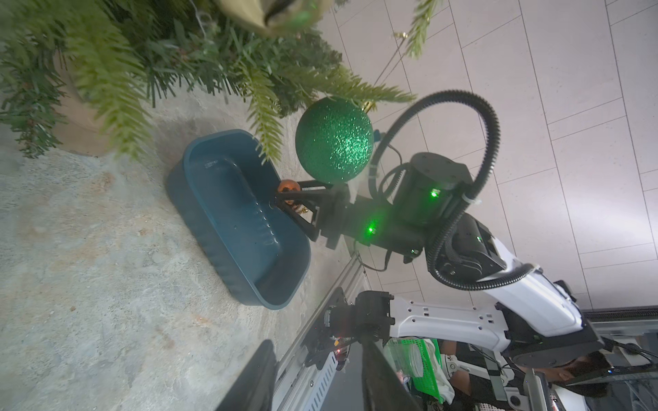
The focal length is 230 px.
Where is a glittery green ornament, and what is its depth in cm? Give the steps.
Location: (334, 127)
Opposite edges: (295, 140), (373, 140)
Size in the image = 373 - 295 = 78 px
True size: about 5.8 cm
Distance = focal length * true size / size in the image = 230 * 5.8 / 78 = 17.1 cm
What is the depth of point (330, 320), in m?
0.51
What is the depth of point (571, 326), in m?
0.33
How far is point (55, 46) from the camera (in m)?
0.09
